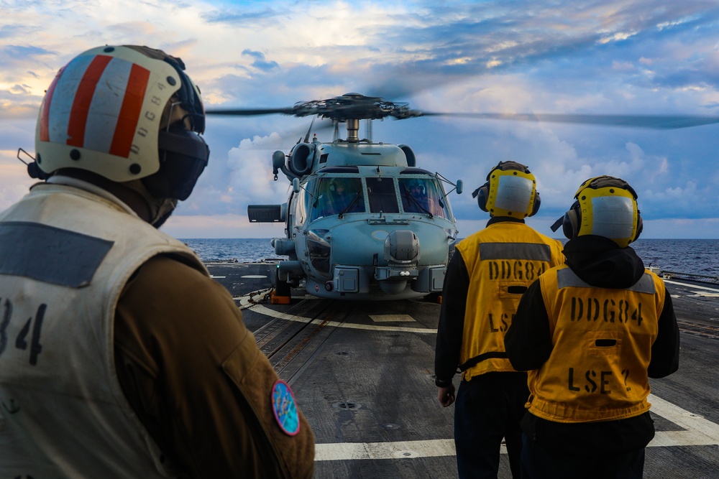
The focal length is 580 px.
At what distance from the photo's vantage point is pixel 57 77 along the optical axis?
4.86 feet

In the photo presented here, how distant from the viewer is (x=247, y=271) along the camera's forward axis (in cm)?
2169

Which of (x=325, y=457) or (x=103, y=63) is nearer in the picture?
(x=103, y=63)

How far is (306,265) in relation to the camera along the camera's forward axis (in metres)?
10.6

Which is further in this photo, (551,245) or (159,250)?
(551,245)

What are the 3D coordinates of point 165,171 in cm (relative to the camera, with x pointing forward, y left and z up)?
(157, 52, 18)

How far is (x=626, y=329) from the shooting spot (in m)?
2.55

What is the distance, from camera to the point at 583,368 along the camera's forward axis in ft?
8.30

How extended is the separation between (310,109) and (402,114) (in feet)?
6.06

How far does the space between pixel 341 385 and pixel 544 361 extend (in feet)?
12.5

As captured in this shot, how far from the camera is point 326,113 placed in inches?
464

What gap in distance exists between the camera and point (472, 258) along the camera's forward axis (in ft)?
11.3

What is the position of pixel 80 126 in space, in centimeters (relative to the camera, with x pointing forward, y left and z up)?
(142, 68, 28)

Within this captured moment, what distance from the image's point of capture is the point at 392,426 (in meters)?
4.91

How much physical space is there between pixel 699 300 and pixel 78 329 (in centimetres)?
1457

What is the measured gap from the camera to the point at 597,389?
2.51m

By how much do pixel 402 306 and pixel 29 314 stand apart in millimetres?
10823

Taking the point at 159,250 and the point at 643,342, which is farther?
the point at 643,342

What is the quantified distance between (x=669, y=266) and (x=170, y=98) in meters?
55.1

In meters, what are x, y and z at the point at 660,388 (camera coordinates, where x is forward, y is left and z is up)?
(6.08, -3.14, -1.56)

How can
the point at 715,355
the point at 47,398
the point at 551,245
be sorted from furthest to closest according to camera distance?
1. the point at 715,355
2. the point at 551,245
3. the point at 47,398

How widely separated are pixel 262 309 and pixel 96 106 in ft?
34.4

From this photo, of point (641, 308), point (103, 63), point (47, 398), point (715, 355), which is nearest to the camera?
point (47, 398)
